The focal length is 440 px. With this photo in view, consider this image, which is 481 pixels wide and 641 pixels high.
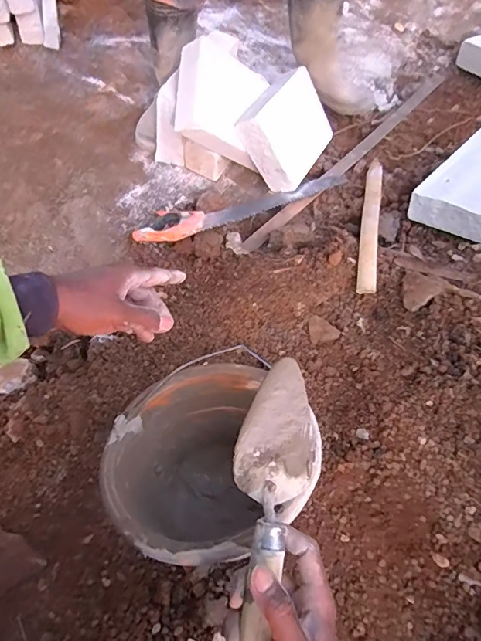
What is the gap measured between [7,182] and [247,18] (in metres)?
1.067

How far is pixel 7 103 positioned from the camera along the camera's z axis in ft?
4.211

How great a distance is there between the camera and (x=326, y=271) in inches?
37.06

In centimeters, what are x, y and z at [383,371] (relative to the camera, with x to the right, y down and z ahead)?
(25.3, 9.1, 78.6)

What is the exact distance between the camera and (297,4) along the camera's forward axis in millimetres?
1132

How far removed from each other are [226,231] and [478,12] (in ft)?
4.763

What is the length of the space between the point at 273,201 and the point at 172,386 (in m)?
0.682

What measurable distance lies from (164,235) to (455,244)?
2.204 feet

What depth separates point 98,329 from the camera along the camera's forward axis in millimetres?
408

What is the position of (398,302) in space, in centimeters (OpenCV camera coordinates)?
(32.9, -3.8, 92.3)

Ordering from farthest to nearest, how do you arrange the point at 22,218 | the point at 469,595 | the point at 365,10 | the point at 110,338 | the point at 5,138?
the point at 365,10 > the point at 5,138 > the point at 22,218 > the point at 110,338 > the point at 469,595

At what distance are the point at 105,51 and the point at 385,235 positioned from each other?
111.1 centimetres

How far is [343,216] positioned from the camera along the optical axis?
3.754ft

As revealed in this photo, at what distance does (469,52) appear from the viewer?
1.428 metres

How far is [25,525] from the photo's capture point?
2.155ft

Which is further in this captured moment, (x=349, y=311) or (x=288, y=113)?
(x=288, y=113)

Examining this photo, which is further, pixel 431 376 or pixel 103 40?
pixel 103 40

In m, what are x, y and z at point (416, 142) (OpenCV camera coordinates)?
(0.511, -0.517, 1.288)

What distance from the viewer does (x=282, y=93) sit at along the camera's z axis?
42.78 inches

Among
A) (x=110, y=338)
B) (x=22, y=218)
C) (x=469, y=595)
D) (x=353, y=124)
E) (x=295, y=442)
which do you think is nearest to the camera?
(x=295, y=442)

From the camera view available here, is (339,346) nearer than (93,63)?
Yes

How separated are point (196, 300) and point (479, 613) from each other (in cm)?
67.4

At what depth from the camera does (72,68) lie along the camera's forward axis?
4.530 ft
